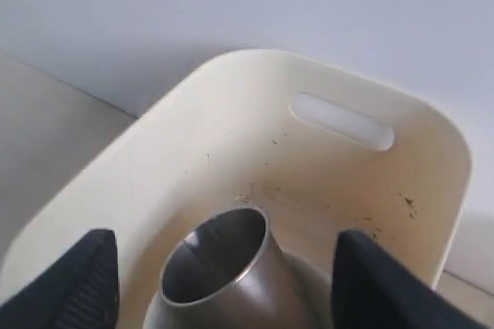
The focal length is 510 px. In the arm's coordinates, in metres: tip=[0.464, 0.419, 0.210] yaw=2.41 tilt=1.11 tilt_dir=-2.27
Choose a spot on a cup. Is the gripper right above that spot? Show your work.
Cup: at (263, 301)
Where the gripper would land: below the picture
Gap right in the picture ≈ 0.014 m
Gap up in the picture ≈ 0.059 m
Picture right, in the arm's axes = (cos(yaw), sin(yaw)) = (cos(2.41), sin(2.41)) = (-0.744, 0.668)
Picture up, in the arm's axes = (-sin(yaw), cos(yaw)) = (-0.668, -0.744)
Move = gap right × picture right + gap up × picture up = 0.014 × (-0.744, 0.668) + 0.059 × (-0.668, -0.744) = (-0.050, -0.035) m
Goal = tip + move = (0.464, 0.419) + (-0.050, -0.035) = (0.414, 0.384) m
Distance to move = √((-0.050)² + (-0.035)²) = 0.061 m
Lined up (within 0.02 m)? 0.061 ≥ 0.02, so no
